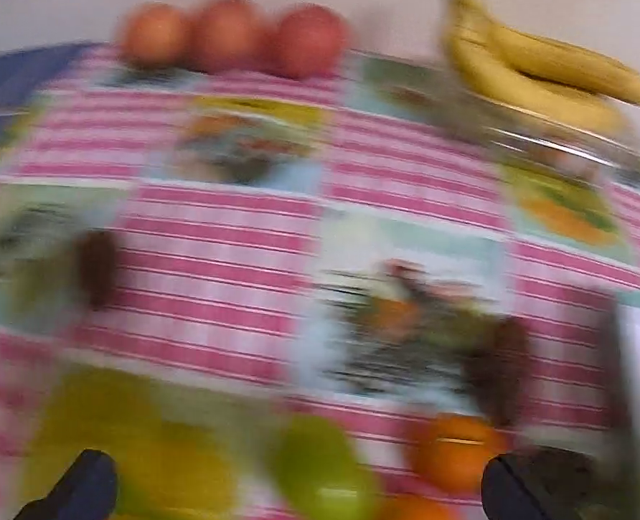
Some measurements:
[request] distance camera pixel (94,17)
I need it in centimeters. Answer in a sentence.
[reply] From the lens, pixel (94,17) is about 42.7 cm away.
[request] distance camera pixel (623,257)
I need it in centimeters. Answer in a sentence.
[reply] From the lens, pixel (623,257) is about 27.1 cm away.
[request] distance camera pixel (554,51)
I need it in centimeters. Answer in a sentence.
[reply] From the lens, pixel (554,51) is about 29.6 cm away.
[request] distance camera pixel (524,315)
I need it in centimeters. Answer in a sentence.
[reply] From the lens, pixel (524,315) is about 23.7 cm away.
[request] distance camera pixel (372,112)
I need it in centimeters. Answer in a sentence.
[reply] From the lens, pixel (372,112) is about 35.6 cm away.
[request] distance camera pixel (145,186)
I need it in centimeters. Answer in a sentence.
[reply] From the lens, pixel (145,186) is about 27.3 cm away.
